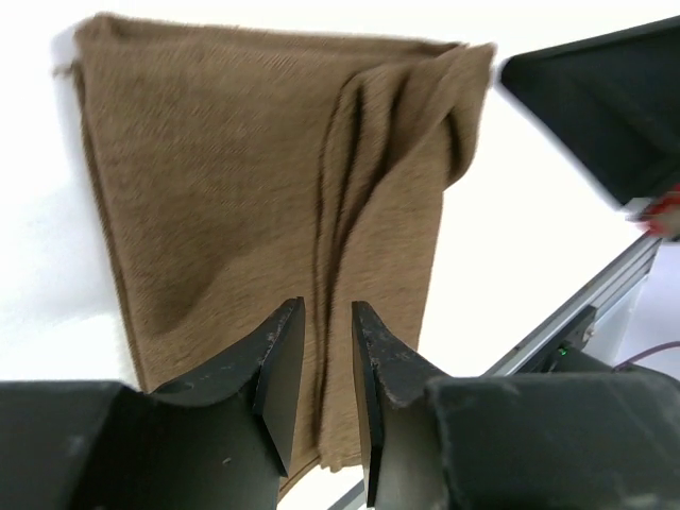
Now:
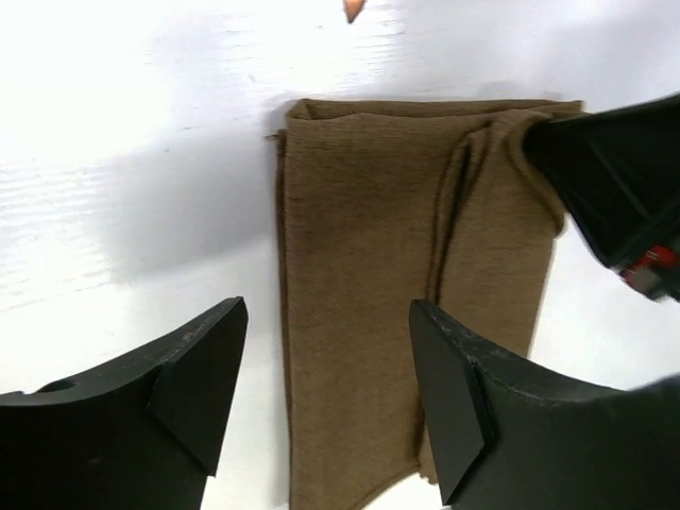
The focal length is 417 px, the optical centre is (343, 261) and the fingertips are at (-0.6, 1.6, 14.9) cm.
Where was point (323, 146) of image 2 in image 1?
[142, 84]
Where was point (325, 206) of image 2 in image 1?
[160, 171]
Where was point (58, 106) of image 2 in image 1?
out of view
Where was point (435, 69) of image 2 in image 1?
out of view
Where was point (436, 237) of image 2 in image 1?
[322, 200]
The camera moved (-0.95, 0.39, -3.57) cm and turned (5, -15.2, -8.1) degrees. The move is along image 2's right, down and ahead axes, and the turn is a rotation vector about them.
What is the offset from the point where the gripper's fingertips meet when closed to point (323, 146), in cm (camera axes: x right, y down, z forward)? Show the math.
Match in image 1: (142, 84)
Lens distortion: small
Corrected for the turn = (142, 84) rotated by (-5, 15.2, 8.1) degrees = (290, 121)
Shift in x = 290 - 323 = -33 px
Pixels from centre = 290 - 343 = -53 px
Depth = (focal length · move right - pixels from centre · move ahead) / shift = (417 · (-0.95) - (-53) · (-3.57)) / (-33) = (-396.15 - 189.21) / (-33) = -585.36 / (-33) = 17.7 cm
Right of the camera = (x - centre x) · depth / focal length = (323 - 343) · 17.7 / 417 = -0.8 cm
Down from the camera = (y - centre y) · depth / focal length = (146 - 261) · 17.7 / 417 = -4.9 cm
From the fingertips = (right, down, depth) - fingertips = (-0.8, -4.9, 17.7) - (-0.6, 1.6, 14.9) = (-0.2, -6.5, 2.8) cm
Between the fingers? no
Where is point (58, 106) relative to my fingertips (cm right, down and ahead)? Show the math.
Match in image 1: out of view, so can't triangulate
Depth by eye ≈ 14.3 cm
Right of the camera ≈ -9.9 cm
Down from the camera ≈ -5.4 cm
From the fingertips = (right, down, depth) - fingertips = (-9.9, -5.4, 14.3) - (-0.6, 1.6, 14.9) = (-9.3, -7.0, -0.6) cm
Between the fingers? no
